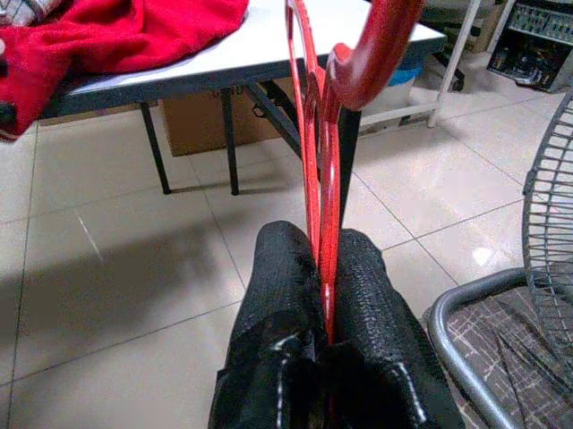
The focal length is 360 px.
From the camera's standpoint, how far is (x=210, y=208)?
1.204m

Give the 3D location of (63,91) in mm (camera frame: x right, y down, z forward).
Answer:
(-166, -90, 275)

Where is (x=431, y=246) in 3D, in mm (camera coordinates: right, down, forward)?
(454, 112, 1091)

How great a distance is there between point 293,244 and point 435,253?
1.103 metres

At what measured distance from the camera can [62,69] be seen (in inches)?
10.26

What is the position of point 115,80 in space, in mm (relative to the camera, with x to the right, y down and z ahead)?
(-133, -102, 287)

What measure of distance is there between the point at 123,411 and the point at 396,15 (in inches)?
36.11

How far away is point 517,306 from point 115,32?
53.7 centimetres

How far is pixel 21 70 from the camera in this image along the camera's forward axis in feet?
0.829

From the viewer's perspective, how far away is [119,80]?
28.7 cm

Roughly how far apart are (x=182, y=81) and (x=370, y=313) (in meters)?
0.287

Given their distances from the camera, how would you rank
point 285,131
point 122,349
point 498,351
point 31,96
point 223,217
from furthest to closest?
point 223,217
point 122,349
point 285,131
point 498,351
point 31,96

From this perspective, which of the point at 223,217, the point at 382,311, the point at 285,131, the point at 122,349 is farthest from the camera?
the point at 223,217

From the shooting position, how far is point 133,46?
0.290m

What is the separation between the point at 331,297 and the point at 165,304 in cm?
95.5

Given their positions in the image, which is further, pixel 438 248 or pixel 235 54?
pixel 438 248

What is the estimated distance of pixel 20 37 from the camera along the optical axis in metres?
0.262

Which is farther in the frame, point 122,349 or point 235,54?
point 122,349

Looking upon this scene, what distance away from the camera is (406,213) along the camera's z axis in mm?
1196

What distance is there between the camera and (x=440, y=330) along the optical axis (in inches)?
16.45

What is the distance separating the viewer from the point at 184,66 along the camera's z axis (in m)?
0.310

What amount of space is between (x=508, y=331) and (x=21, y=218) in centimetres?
135.9

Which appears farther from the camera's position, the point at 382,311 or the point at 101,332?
the point at 101,332
